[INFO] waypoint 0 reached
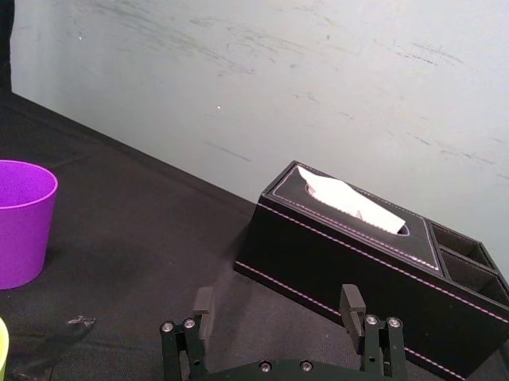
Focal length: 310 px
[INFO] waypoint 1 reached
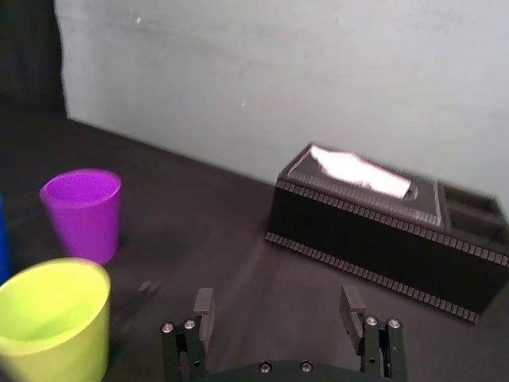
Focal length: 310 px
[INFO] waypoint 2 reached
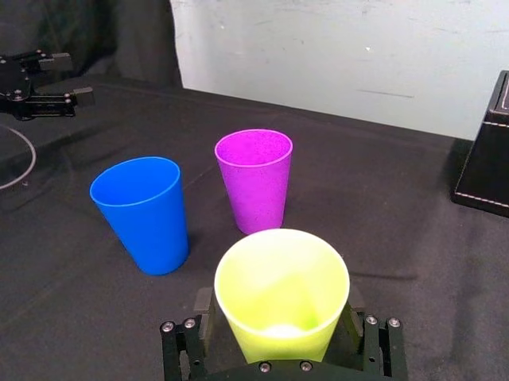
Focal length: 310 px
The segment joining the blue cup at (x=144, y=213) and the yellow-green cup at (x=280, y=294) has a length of 104 millimetres.
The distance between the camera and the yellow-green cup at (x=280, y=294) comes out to 183 millimetres.
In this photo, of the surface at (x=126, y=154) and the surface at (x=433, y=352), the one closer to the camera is the surface at (x=433, y=352).
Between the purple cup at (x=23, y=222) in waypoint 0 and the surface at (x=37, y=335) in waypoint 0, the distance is 80 millimetres.
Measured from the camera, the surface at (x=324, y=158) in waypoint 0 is 666 millimetres away.
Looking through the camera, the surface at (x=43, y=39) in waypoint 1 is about 774 millimetres away.
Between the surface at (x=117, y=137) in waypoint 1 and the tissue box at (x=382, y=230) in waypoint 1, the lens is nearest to the tissue box at (x=382, y=230) in waypoint 1.
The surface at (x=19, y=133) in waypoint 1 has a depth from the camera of 549 millimetres.
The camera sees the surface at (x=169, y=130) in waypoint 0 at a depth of 771 millimetres.
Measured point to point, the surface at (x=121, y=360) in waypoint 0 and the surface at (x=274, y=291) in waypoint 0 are 155 millimetres apart.
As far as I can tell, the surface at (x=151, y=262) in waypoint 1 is 334 millimetres from the camera.
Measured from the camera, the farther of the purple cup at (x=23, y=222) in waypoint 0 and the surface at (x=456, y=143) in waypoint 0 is the surface at (x=456, y=143) in waypoint 0.
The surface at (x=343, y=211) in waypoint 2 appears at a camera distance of 309 millimetres.
